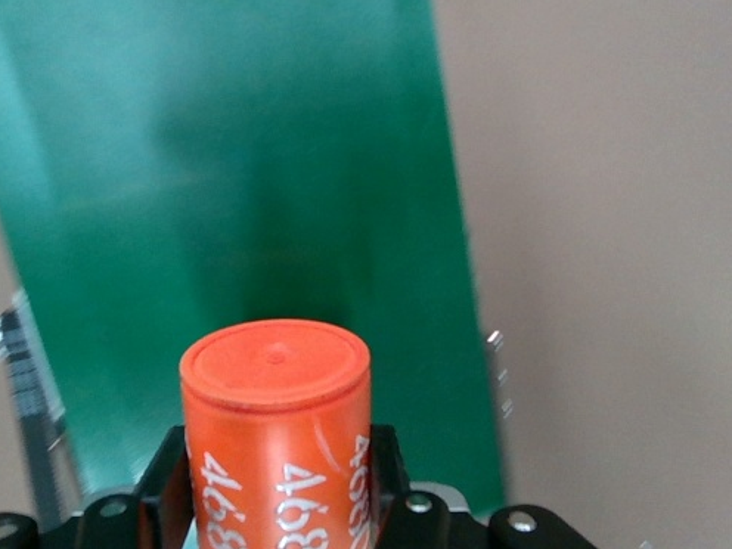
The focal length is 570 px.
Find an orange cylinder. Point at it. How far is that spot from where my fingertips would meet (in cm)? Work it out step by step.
Where the fingertips would meet: pixel (283, 456), depth ≈ 16.4 cm
Orange cylinder: pixel (275, 433), depth ≈ 12.6 cm
Ahead = object depth − fingertip depth = 12.6 − 16.4 = -3.8 cm
Right of the fingertips ≈ 0.1 cm
Down from the fingertips ≈ -2.0 cm
Total distance = √(ahead² + right² + down²) = √((-3.8)² + 0.1² + (-2.0)²) = 4.3 cm
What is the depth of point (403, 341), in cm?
20.2
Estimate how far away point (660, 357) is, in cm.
29.8
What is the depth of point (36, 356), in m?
0.189
